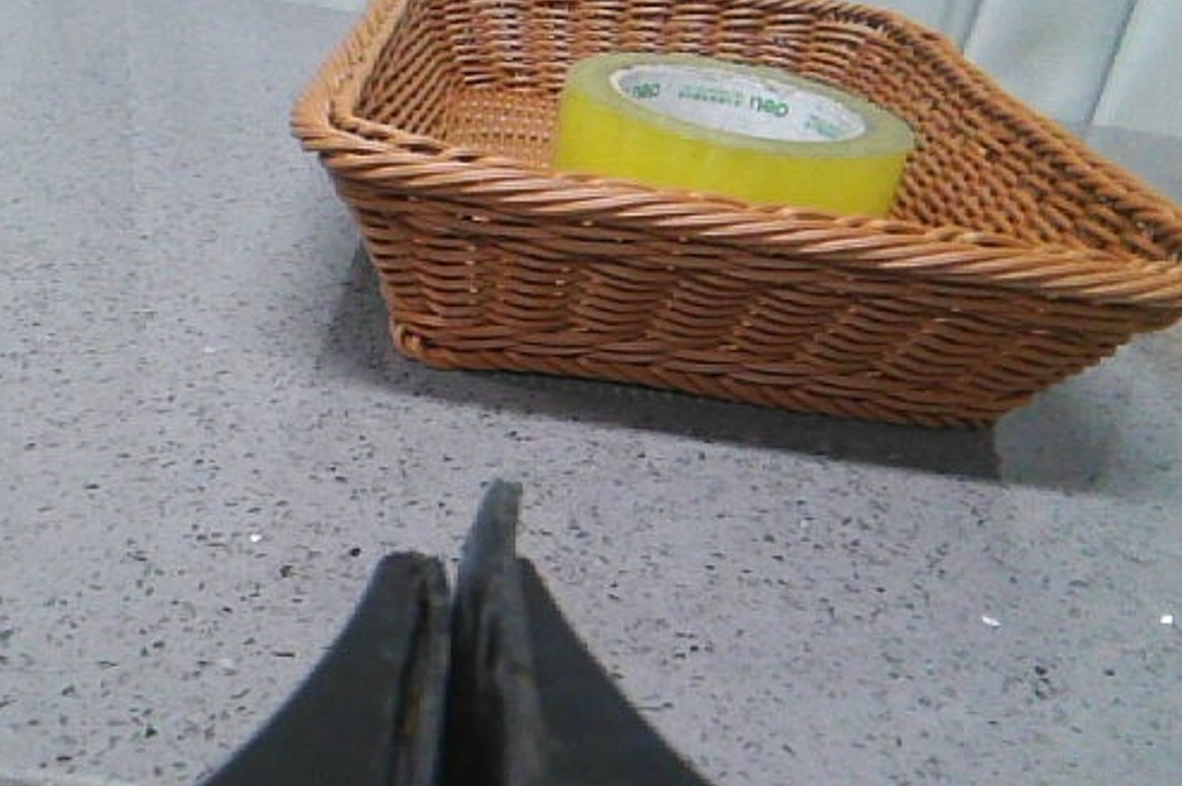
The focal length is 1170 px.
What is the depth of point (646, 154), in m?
0.341
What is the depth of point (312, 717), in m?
0.084
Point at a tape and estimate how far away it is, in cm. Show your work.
Location: (648, 140)
Edges: (562, 102), (906, 158)
Apparent size = √((906 − 562)² + (158 − 102)²) = 349 px
Actual size ≈ 10.4 cm
Distance from the camera = focal length × actual size / apparent size = 1170 × 10.4 / 349 = 34.9 cm
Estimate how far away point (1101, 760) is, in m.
0.222
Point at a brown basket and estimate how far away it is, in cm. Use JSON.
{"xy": [1022, 257], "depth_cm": 27.3}
